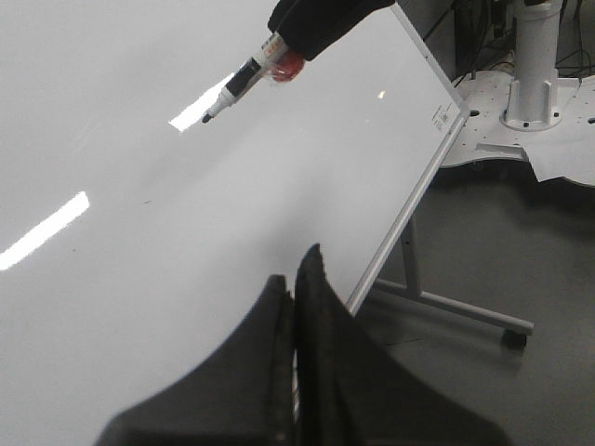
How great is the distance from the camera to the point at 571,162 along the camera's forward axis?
1.527m

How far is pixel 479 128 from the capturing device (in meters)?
1.814

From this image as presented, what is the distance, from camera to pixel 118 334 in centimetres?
37.7

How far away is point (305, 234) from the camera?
0.503 meters

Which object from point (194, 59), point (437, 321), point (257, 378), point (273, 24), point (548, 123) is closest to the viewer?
point (257, 378)

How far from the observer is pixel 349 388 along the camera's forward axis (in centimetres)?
7.1

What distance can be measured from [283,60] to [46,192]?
0.218 metres

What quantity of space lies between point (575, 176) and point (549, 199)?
0.161 metres

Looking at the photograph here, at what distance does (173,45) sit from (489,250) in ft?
4.368

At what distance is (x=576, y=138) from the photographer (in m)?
1.611

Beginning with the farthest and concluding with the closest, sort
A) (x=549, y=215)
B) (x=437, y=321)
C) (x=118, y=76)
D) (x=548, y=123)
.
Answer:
1. (x=548, y=123)
2. (x=549, y=215)
3. (x=437, y=321)
4. (x=118, y=76)

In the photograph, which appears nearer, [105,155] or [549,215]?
[105,155]

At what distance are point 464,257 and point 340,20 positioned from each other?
135.7 centimetres

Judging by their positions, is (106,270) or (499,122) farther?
(499,122)

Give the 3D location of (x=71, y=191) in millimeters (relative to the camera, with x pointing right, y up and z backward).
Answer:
(-187, 9, -378)

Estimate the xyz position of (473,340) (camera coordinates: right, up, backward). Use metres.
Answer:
(0.488, -0.384, -1.277)

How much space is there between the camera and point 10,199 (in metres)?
0.353

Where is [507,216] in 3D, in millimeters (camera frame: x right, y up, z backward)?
(729, -51, -1603)

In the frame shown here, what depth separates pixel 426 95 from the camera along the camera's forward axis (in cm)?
70.2

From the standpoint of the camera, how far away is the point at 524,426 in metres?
1.079

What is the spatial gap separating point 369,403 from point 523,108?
1.916 metres

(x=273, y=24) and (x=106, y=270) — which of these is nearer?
(x=273, y=24)

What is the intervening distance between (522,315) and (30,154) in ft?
4.305
